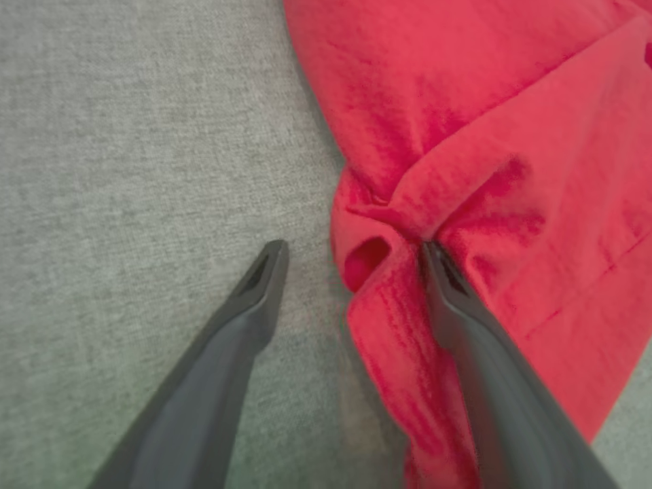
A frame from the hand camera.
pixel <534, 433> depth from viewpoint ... 5cm
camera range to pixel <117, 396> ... 8cm
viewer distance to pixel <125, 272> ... 9cm
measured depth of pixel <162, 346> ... 8cm
